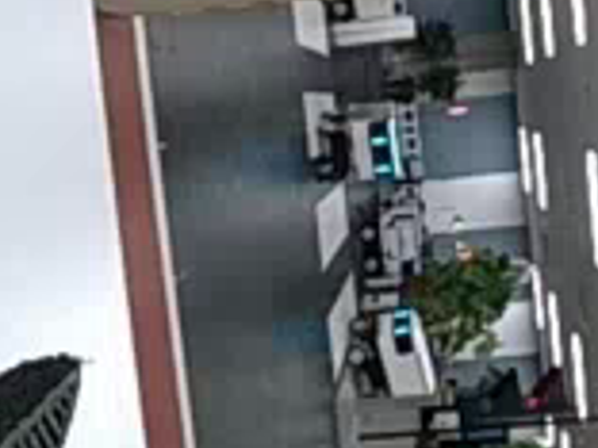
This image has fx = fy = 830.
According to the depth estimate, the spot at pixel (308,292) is 6.2 meters from the camera.
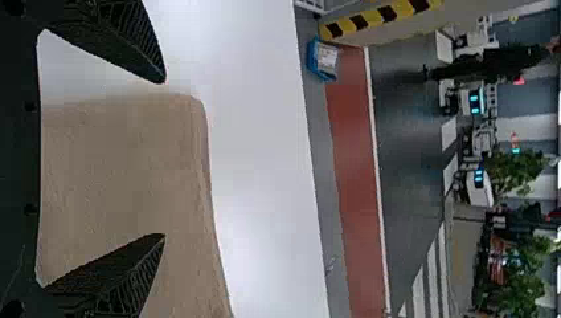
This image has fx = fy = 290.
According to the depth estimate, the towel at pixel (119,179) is 0.3 meters from the camera.
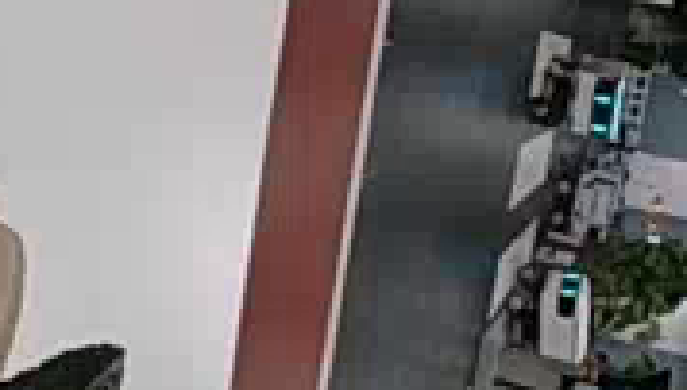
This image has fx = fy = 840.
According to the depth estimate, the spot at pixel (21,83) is 0.3 meters from the camera.
